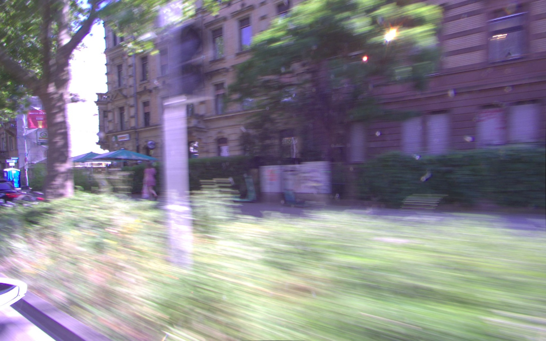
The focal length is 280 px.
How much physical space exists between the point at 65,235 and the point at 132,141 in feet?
75.6

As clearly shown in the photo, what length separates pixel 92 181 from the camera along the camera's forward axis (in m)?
18.2

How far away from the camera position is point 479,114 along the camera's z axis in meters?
12.4

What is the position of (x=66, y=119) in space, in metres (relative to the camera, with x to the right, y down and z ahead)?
(-5.67, -1.48, 7.64)

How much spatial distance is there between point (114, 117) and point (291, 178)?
2433 cm

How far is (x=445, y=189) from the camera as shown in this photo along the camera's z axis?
790 centimetres

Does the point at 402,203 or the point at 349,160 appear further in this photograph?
the point at 349,160

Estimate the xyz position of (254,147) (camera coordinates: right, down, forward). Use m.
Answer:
(-0.89, -1.29, 13.12)

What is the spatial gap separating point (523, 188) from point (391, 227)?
3766 millimetres

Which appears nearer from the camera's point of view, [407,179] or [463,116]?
[407,179]

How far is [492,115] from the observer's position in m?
12.3

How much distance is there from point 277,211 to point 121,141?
75.8ft

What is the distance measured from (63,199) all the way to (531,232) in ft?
34.5

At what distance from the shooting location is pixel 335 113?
34.1ft

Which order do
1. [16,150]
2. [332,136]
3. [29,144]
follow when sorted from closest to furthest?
[332,136], [29,144], [16,150]

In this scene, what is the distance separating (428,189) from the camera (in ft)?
26.4

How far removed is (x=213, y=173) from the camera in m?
12.4

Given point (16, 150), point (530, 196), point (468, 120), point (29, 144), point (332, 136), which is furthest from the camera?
point (16, 150)

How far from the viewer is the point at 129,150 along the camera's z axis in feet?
71.5

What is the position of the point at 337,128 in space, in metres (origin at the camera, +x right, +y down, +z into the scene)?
(2.39, -1.69, 10.40)

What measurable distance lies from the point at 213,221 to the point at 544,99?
1412 centimetres

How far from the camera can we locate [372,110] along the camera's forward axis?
27.0ft

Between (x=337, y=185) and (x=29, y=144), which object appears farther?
(x=29, y=144)
